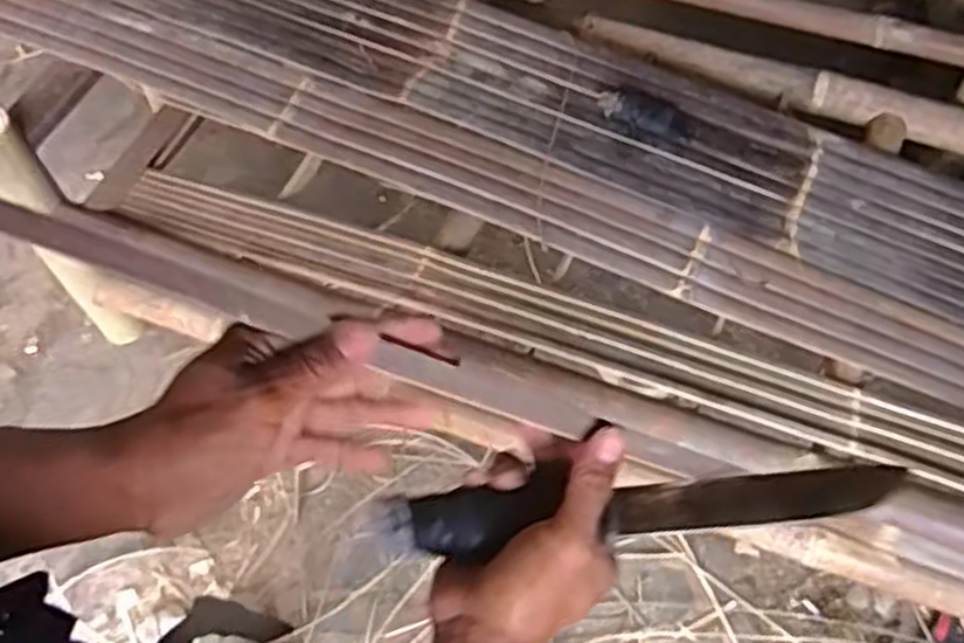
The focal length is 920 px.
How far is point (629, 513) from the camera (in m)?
0.479
